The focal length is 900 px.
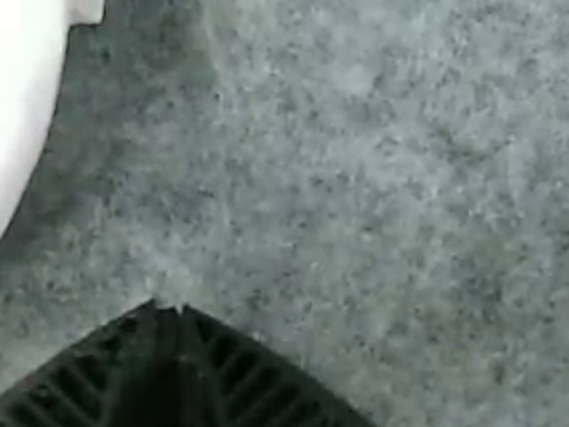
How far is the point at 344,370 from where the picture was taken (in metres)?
0.137

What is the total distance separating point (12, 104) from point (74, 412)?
0.038 meters

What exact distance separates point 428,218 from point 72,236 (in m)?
0.054

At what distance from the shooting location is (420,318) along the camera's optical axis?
13.8 centimetres

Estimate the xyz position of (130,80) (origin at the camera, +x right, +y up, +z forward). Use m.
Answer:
(-0.024, 0.020, 0.138)

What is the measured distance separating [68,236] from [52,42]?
1.48 inches

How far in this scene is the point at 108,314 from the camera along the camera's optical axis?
13.7 centimetres

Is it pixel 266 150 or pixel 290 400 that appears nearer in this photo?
pixel 290 400

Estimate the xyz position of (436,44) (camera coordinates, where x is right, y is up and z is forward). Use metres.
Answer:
(0.023, 0.026, 0.140)

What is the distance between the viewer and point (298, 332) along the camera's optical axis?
0.137 metres

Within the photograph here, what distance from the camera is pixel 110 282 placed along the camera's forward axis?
0.137 metres

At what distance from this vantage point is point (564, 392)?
0.456ft

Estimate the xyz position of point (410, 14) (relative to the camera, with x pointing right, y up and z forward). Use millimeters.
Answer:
(19, 30, 140)

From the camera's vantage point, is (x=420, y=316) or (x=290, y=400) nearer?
(x=290, y=400)

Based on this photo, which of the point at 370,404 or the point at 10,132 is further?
the point at 370,404

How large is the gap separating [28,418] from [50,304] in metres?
0.036

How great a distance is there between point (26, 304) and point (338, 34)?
0.207 ft

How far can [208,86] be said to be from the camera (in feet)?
0.454

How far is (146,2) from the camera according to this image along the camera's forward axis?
139 mm

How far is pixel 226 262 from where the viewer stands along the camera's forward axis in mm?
138
